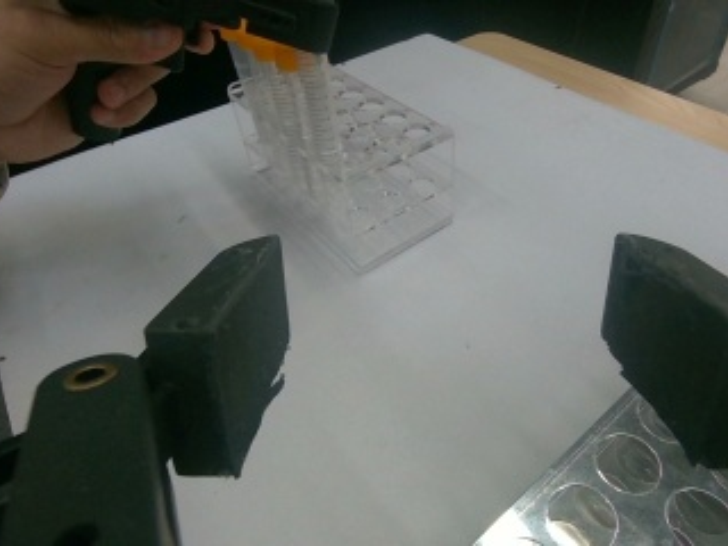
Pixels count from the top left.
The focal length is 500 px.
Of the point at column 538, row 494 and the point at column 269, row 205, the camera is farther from the point at column 269, row 205.
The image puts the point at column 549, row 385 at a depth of 24.5 cm.
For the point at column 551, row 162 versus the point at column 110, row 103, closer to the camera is the point at column 110, row 103.
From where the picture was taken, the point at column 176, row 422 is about 7.5 cm away.
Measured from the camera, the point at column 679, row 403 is 7.7 cm away.
